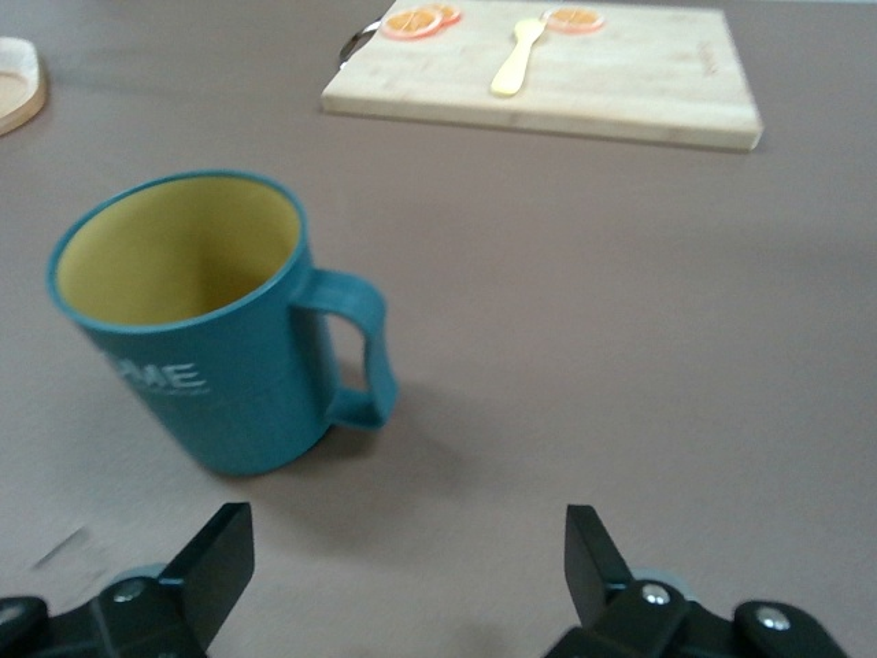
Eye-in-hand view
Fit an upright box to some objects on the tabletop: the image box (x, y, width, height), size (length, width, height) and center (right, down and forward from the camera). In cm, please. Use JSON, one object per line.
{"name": "blue mug", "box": [48, 170, 349, 306], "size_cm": [9.8, 8.1, 9.6], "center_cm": [-7.5, 0.0, 21.4]}

